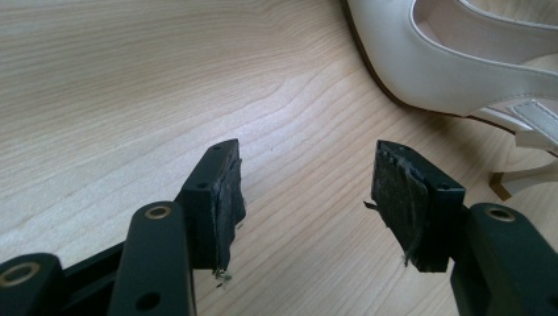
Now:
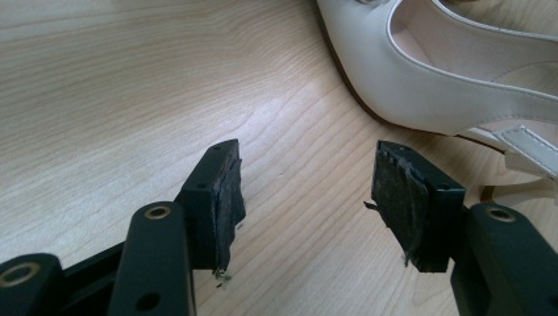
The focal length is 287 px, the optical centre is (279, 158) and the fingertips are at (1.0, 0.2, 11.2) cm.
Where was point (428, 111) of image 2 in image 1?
[444, 92]
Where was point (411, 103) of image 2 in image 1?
[428, 84]
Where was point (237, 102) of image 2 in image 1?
[268, 73]
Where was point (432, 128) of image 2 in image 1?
[447, 109]
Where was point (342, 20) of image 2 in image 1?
[368, 6]
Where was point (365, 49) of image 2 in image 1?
[388, 32]
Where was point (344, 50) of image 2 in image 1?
[367, 34]
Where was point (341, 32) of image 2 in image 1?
[366, 17]
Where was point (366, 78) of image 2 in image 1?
[387, 60]
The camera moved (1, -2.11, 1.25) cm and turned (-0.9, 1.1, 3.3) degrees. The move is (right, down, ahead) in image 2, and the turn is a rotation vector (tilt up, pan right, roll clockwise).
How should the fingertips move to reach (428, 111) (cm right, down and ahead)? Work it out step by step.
In image 1: (444, 92)
Lens distortion: small
Corrected for the turn = (444, 92) rotated by (0.9, -1.1, -3.3) degrees = (433, 79)
Shift in y = 79 - 111 = -32 px
Pixels from centre = 79 - 158 = -79 px
Depth = (focal length * move down - pixels from centre * move ahead) / shift = (287 * (-2.11) - (-79) * 1.25) / (-32) = (-605.57 - (-98.75)) / (-32) = -506.82 / (-32) = 15.8 cm
Right of the camera = (x - centre x) * depth / focal length = (428 - 279) * 15.8 / 287 = 8.2 cm
Down from the camera = (y - centre y) * depth / focal length = (111 - 158) * 15.8 / 287 = -2.6 cm
From the fingertips = (right, down, depth) - fingertips = (8.2, -2.6, 15.8) - (1.0, 0.2, 11.2) = (7.2, -2.8, 4.6) cm
Would closing now pinch that exact spot? no
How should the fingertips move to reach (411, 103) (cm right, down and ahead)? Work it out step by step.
In image 1: (428, 84)
Lens distortion: small
Corrected for the turn = (428, 84) rotated by (0.9, -1.1, -3.3) degrees = (417, 72)
Shift in y = 72 - 103 = -31 px
Pixels from centre = 72 - 158 = -86 px
Depth = (focal length * move down - pixels from centre * move ahead) / shift = (287 * (-2.11) - (-86) * 1.25) / (-31) = (-605.57 - (-107.5)) / (-31) = -498.07 / (-31) = 16.1 cm
Right of the camera = (x - centre x) * depth / focal length = (411 - 279) * 16.1 / 287 = 7.4 cm
Down from the camera = (y - centre y) * depth / focal length = (103 - 158) * 16.1 / 287 = -3.1 cm
From the fingertips = (right, down, depth) - fingertips = (7.4, -3.1, 16.1) - (1.0, 0.2, 11.2) = (6.4, -3.3, 4.9) cm
Would closing now pinch that exact spot? no
